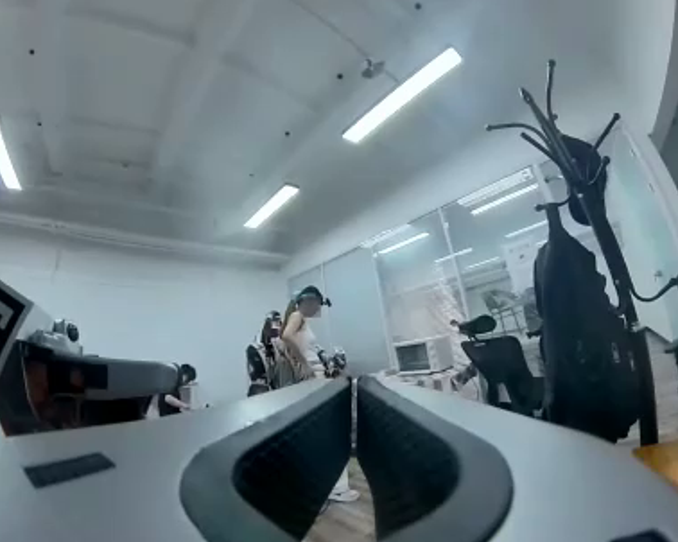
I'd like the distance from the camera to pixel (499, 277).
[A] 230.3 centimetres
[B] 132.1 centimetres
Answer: A
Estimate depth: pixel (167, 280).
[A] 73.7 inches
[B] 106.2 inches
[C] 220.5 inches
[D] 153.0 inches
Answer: D
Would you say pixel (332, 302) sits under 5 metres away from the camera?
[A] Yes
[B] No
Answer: A
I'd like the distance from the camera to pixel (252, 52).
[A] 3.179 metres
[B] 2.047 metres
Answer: B
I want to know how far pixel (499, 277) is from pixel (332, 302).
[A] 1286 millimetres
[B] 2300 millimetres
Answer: B
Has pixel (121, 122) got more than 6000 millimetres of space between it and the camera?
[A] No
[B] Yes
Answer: A
